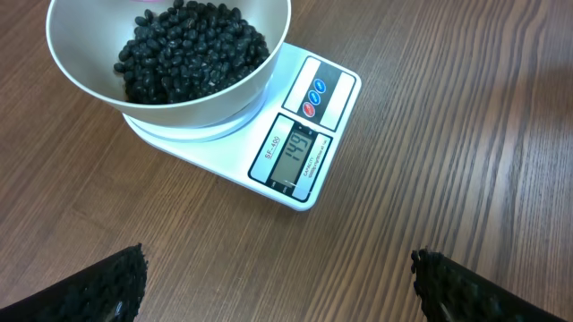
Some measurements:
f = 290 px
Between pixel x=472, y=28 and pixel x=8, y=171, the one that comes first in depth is pixel x=8, y=171.
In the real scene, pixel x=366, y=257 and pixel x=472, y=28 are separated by 0.302 metres, point to point.
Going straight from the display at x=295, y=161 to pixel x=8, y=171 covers 0.262 metres.
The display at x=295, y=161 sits 0.257 metres from the camera.
